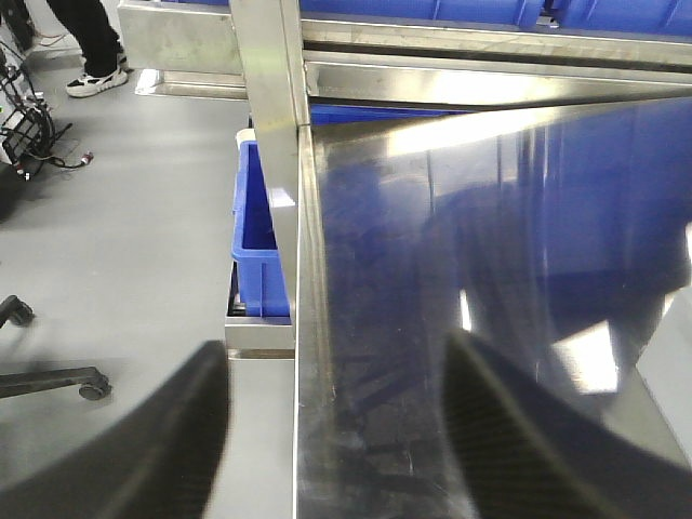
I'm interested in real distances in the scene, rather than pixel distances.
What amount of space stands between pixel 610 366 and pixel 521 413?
31.7cm

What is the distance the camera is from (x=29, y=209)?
1.778 meters

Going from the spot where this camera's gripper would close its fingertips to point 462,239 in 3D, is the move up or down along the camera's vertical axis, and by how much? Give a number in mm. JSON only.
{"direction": "up", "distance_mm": 28}

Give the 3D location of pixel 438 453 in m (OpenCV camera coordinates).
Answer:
(0.060, 0.126, 0.312)

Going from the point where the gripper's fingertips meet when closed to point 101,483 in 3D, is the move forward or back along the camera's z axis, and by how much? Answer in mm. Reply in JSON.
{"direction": "back", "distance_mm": 55}

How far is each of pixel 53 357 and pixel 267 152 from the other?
3.428 ft

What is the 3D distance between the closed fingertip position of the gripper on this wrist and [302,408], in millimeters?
224

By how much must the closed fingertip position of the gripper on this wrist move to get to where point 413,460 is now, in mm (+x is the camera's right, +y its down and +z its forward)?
(44, 98, 188)

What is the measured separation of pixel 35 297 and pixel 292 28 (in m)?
1.306

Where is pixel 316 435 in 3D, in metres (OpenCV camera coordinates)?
(-0.011, 0.118, 0.318)

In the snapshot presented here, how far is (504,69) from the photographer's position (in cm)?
58.5

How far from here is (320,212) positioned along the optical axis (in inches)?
19.07

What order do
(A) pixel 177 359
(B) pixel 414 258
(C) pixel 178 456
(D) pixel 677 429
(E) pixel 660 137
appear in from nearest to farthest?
1. (C) pixel 178 456
2. (D) pixel 677 429
3. (B) pixel 414 258
4. (E) pixel 660 137
5. (A) pixel 177 359

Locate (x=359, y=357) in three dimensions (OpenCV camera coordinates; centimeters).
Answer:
(1.6, 8.2, 36.2)

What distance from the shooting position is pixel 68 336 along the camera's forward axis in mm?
1395

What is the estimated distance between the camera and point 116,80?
236.0 centimetres

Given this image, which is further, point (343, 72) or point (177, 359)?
point (177, 359)

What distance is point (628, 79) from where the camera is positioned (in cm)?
59.6

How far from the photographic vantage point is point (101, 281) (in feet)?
5.013

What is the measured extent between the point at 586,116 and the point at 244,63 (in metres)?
0.366

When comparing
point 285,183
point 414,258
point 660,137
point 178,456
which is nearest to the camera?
point 178,456

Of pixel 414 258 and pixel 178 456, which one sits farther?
pixel 414 258

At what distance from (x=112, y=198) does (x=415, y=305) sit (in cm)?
162.8

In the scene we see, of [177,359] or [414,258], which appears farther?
[177,359]

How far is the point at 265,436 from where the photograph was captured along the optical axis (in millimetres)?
1149

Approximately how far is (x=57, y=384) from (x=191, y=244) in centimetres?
54.8

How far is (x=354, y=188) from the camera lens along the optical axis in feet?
1.664
